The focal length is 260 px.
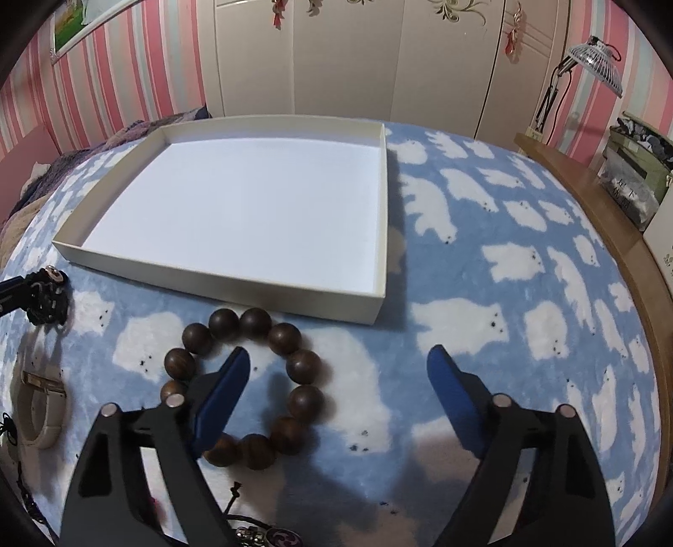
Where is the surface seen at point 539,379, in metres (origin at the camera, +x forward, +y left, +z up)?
(0.131, -0.144, -0.074)

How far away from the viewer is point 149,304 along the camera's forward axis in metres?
0.15

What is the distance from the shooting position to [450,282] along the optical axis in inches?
7.02

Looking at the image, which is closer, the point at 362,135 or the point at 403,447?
the point at 403,447

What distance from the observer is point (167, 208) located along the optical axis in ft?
0.69

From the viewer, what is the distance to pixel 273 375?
0.440 ft

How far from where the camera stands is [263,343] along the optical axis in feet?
0.47

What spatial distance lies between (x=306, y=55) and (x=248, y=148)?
80.3 centimetres

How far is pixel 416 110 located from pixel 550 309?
1.03 m

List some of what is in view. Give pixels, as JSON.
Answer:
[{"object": "lamp", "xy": [595, 63]}, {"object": "pale bangle", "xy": [42, 412]}, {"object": "brown wooden bead bracelet", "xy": [295, 366]}]

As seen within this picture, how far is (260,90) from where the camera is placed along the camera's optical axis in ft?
2.69

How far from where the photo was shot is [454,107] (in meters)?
0.84

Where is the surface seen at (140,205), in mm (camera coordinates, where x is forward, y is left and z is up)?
(215, 215, 77)

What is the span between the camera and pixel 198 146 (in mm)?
287

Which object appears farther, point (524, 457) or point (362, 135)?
point (362, 135)

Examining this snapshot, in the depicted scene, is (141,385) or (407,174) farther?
(407,174)

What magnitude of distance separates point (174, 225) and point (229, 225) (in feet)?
0.19

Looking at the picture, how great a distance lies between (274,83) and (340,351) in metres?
1.07
